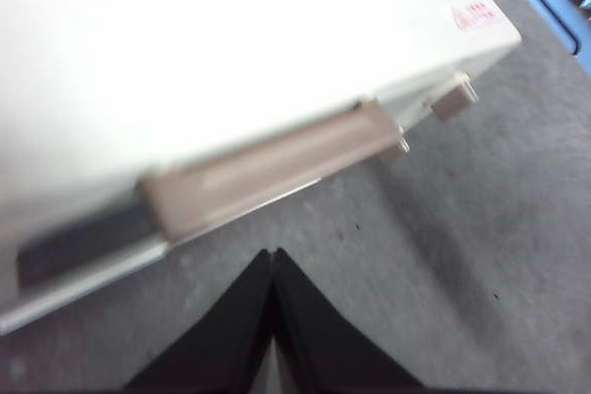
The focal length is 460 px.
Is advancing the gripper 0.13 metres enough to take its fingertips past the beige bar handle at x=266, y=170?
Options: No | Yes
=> Yes
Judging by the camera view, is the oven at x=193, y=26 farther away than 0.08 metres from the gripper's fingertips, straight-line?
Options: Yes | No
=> Yes
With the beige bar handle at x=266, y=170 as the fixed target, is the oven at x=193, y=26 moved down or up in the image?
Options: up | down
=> down
